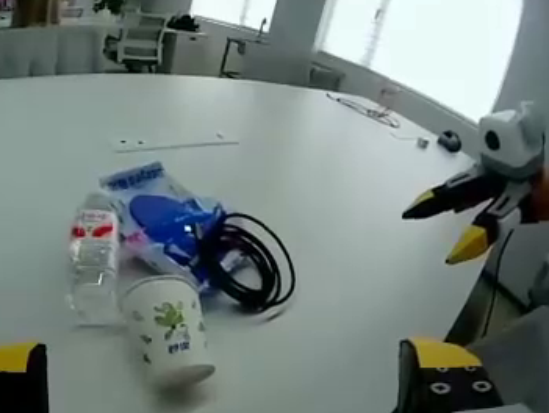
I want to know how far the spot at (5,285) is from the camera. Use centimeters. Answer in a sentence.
The camera sees the spot at (5,285) at a depth of 24.5 cm.
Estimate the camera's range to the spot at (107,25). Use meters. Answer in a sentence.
The distance between the lens and the spot at (107,25) is 2.596 m.
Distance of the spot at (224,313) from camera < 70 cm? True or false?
True.
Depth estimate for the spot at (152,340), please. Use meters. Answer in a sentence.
Measured from the camera, the spot at (152,340) is 0.222 m away.
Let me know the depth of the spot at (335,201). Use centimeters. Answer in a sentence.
Measured from the camera, the spot at (335,201) is 63.4 cm away.
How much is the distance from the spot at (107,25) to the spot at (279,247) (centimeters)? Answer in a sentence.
Measured in 3D, the distance from the spot at (107,25) to the spot at (279,247) is 326.0 cm.
